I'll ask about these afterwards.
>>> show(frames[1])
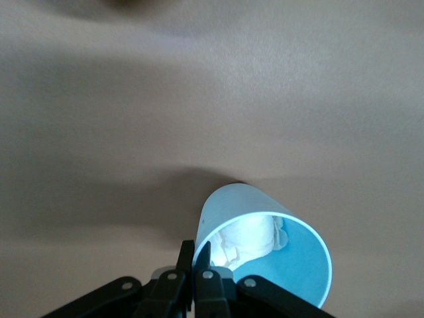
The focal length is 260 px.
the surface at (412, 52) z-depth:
0.193 metres
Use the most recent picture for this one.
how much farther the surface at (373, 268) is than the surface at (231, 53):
0.086 metres
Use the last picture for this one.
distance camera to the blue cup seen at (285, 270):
0.180 metres
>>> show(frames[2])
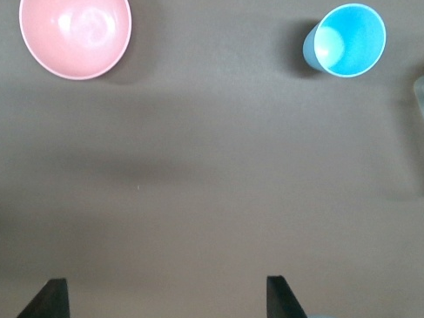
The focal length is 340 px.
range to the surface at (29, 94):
0.452 metres
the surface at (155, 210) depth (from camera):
0.494 metres
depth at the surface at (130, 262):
0.513 metres
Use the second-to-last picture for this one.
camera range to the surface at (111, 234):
0.211 metres
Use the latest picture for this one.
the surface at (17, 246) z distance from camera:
0.505 metres
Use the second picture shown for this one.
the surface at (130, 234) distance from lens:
0.502 metres
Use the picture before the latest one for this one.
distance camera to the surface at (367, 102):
0.201 metres
